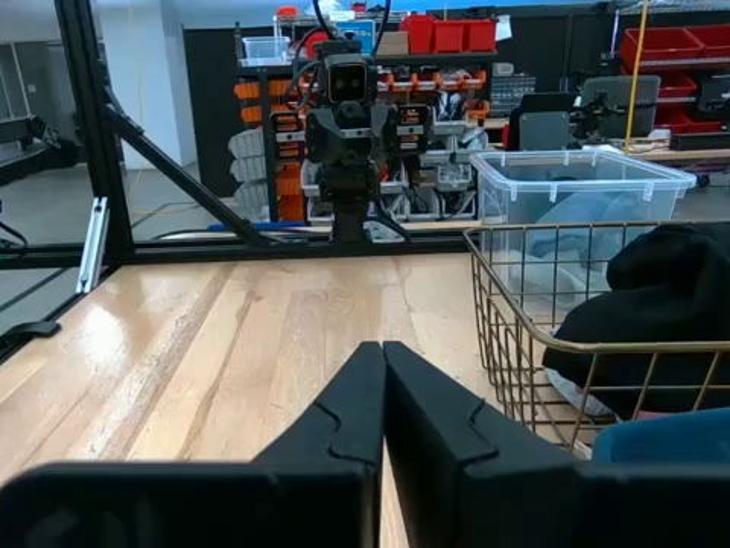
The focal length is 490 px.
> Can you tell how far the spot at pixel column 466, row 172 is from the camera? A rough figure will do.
2357 millimetres
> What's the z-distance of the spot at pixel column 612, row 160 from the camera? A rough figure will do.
656 millimetres
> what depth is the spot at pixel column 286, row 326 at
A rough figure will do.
538 millimetres
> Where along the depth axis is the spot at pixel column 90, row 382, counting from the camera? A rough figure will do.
434 millimetres
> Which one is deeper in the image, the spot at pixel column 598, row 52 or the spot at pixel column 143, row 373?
the spot at pixel column 598, row 52
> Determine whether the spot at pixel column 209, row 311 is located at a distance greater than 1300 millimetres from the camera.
nope
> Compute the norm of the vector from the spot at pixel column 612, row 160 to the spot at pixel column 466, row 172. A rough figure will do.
1739 millimetres
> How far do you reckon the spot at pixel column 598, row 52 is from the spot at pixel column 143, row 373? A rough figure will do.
5421 millimetres
